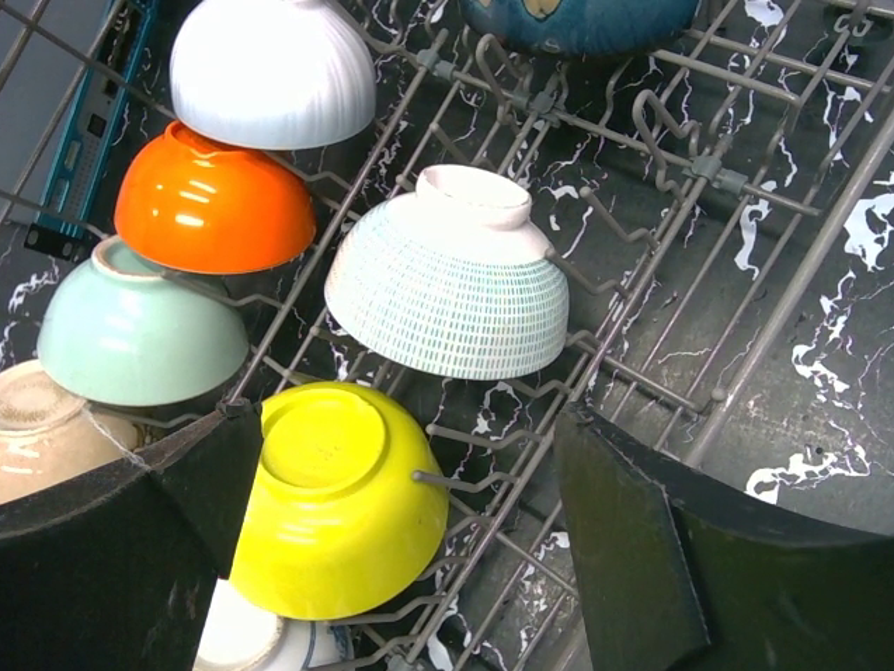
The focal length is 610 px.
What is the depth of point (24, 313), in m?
0.539
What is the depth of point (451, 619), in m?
0.362
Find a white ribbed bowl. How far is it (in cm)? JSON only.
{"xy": [270, 62], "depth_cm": 31.6}
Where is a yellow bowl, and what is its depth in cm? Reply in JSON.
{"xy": [344, 522], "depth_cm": 24.3}
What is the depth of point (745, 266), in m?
0.335
